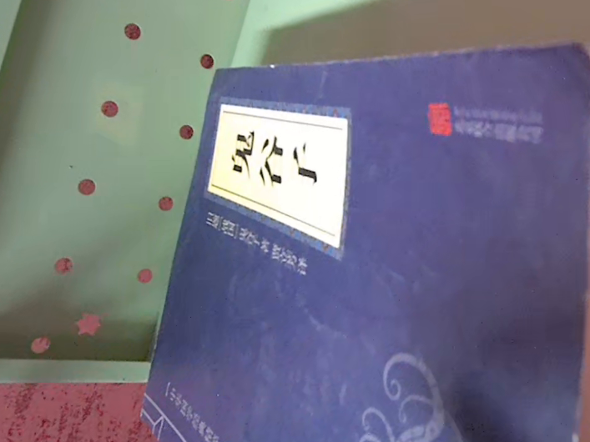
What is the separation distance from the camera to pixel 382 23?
18.1cm

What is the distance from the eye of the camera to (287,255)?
15.3 centimetres

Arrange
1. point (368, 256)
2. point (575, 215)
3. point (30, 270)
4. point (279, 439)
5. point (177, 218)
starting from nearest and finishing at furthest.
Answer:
point (575, 215), point (368, 256), point (279, 439), point (30, 270), point (177, 218)

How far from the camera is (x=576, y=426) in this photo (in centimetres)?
7.3

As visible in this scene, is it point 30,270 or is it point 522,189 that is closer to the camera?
point 522,189

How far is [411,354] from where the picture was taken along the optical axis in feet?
0.346

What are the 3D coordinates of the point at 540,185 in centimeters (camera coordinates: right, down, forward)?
(3.7, -0.5, 8.0)

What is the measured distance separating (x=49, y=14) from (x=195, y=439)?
0.148 m

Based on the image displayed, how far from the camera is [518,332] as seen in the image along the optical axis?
0.083m

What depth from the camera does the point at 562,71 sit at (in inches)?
3.04

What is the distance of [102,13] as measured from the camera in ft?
0.785

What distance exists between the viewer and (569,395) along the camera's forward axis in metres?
0.074

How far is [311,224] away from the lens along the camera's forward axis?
143mm

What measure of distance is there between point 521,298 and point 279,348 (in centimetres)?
8.1

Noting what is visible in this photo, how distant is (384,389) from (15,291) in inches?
7.04

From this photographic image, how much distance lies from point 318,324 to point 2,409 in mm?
574

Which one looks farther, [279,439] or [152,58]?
[152,58]

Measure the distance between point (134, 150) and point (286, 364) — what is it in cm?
13.9

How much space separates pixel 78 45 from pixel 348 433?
0.179 meters

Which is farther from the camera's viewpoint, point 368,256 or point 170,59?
point 170,59

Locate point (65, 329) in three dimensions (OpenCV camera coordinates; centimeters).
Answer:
(-8.5, 4.0, 26.1)

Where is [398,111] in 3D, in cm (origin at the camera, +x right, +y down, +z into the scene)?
(2.2, -2.1, 11.4)

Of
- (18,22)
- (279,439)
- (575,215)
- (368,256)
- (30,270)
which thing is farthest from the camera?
(30,270)
